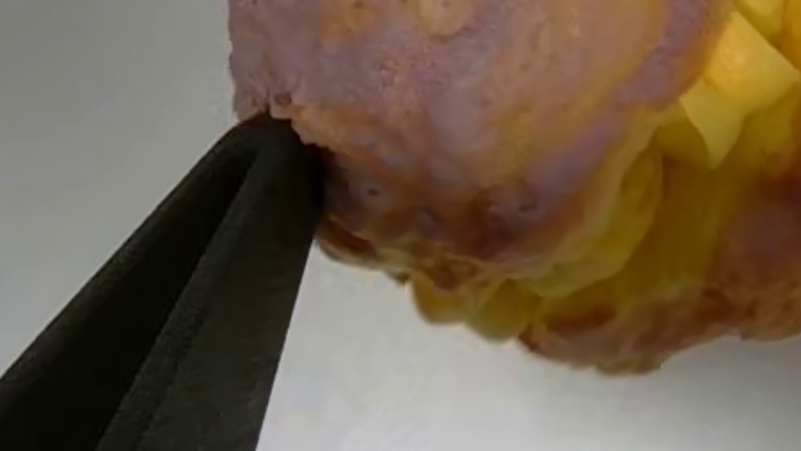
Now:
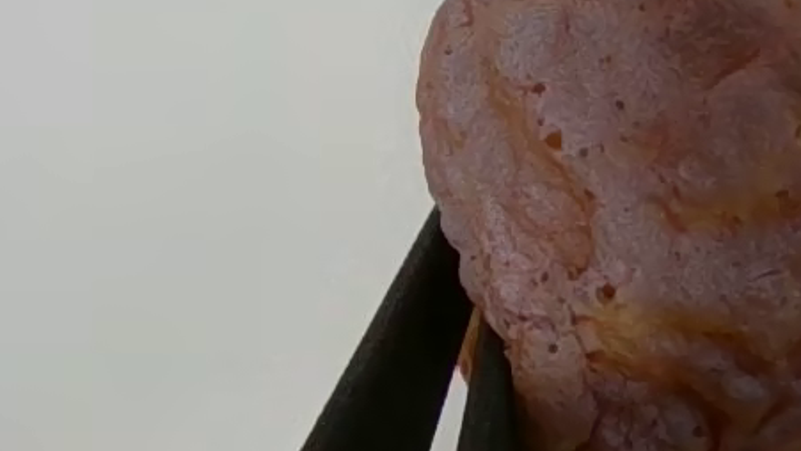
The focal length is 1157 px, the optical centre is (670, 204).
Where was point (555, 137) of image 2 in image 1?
moved
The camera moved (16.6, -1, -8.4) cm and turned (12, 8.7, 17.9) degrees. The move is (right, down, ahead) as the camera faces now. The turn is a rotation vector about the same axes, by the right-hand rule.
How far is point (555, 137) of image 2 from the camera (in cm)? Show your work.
Match in image 1: it moved, so can't triangulate
Depth by eye ≈ 9.1 cm
